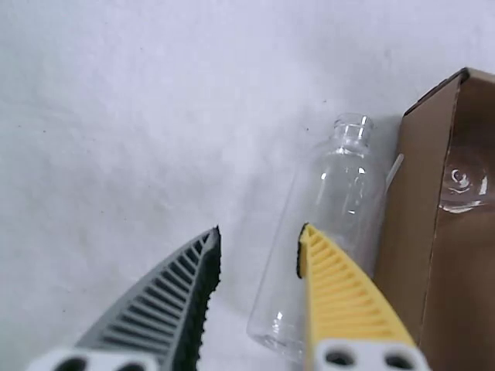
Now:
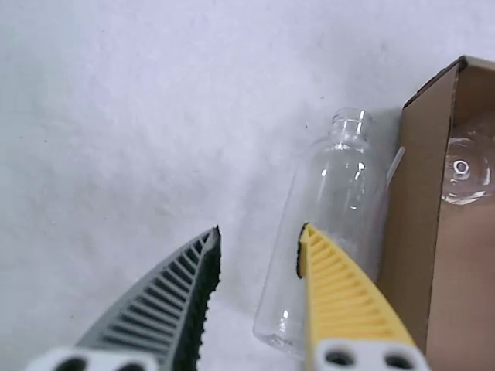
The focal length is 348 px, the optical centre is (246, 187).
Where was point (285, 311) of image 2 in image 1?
[279, 312]
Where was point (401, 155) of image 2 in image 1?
[400, 162]
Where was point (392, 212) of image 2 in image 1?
[389, 217]
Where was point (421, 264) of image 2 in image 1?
[417, 271]
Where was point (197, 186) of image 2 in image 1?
[197, 185]
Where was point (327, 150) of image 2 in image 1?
[328, 154]
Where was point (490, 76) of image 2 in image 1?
[492, 87]
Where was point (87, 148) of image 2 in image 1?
[87, 141]
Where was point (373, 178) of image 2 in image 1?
[372, 184]
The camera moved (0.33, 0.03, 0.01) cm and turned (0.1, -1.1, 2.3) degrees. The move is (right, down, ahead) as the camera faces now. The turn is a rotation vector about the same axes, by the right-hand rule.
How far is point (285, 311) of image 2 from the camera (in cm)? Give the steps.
Match in image 1: (279, 312)
Lens distortion: small
With the camera's turn undone = (279, 312) rotated by (-0.1, 1.1, -2.3) degrees = (291, 311)
Shift in x = 291 - 285 = 6 px, too small to triangulate
Depth: about 17.1 cm
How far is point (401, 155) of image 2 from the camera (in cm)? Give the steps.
Match in image 1: (400, 162)
Lens distortion: small
With the camera's turn undone = (400, 162) rotated by (-0.1, 1.1, -2.3) degrees = (407, 156)
Shift in x = 407 - 401 = 6 px, too small to triangulate
Depth: about 18.6 cm
